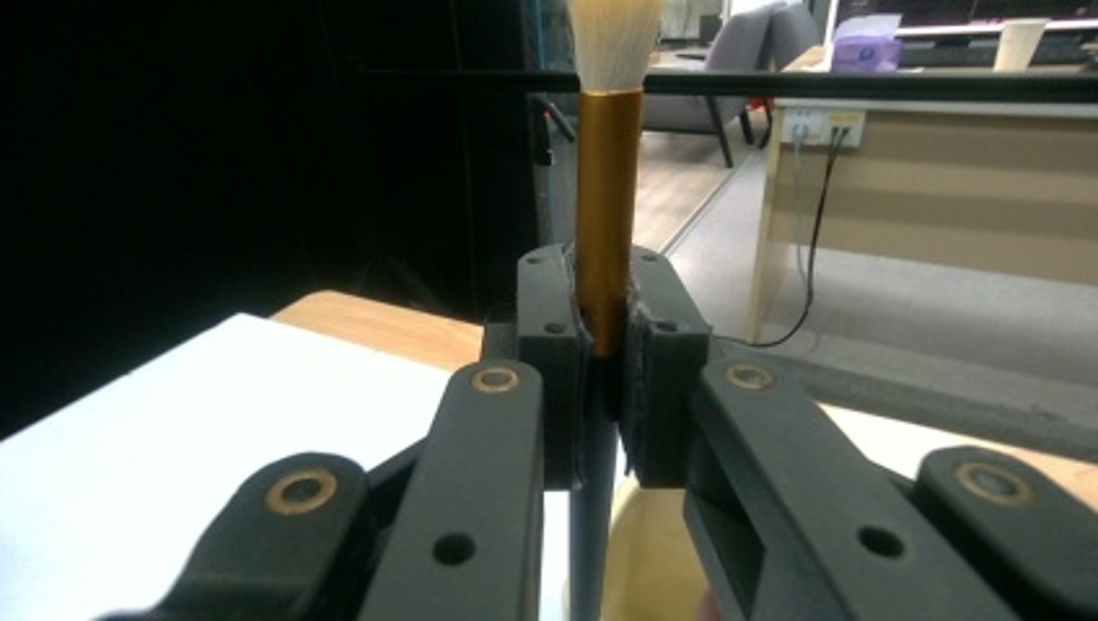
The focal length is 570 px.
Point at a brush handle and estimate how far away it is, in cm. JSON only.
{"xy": [607, 107], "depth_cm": 8.4}
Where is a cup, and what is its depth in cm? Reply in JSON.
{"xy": [1024, 32], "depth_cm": 115.9}
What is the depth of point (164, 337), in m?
1.148
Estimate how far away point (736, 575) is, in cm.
7.0
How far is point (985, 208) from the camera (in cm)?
124.1
